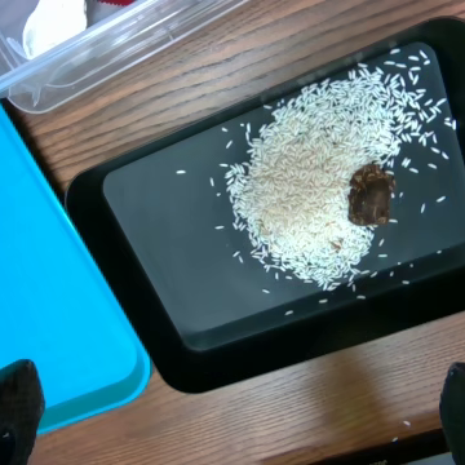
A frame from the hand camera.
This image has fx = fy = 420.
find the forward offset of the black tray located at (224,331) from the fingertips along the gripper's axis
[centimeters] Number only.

21.1

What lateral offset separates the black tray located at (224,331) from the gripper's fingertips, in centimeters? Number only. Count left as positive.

1.4

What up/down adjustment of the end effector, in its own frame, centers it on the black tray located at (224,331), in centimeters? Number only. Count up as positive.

-15.0

